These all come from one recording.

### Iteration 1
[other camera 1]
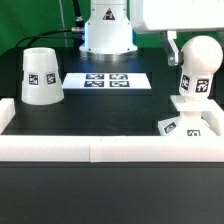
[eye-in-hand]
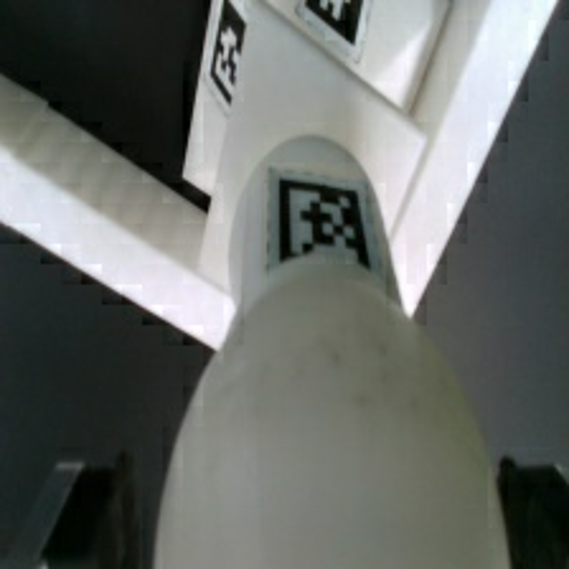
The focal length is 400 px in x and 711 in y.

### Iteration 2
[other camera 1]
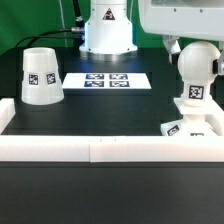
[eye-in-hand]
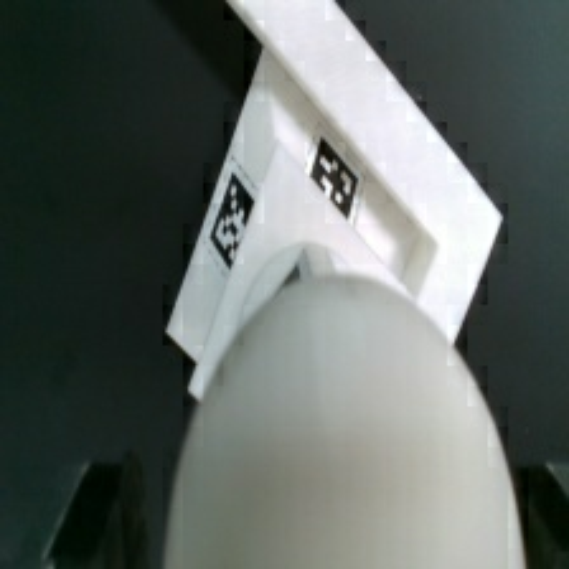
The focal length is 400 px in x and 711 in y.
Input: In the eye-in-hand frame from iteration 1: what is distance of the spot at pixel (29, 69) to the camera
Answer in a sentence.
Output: Along the camera's viewing axis, the spot at pixel (29, 69) is 178 millimetres out.
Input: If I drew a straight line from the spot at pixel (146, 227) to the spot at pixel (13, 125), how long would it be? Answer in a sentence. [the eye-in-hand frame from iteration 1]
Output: The 3D distance between the spot at pixel (146, 227) and the spot at pixel (13, 125) comes to 55 millimetres.
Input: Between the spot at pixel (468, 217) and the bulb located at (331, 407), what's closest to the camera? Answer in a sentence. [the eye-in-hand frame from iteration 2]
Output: In the comparison between the spot at pixel (468, 217) and the bulb located at (331, 407), the closer to the camera is the bulb located at (331, 407).
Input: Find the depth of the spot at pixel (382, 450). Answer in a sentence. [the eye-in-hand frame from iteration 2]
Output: The photo places the spot at pixel (382, 450) at a depth of 71 millimetres.
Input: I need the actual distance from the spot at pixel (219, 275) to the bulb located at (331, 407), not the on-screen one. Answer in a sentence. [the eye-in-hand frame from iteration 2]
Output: Taking depth into account, the spot at pixel (219, 275) and the bulb located at (331, 407) are 118 millimetres apart.
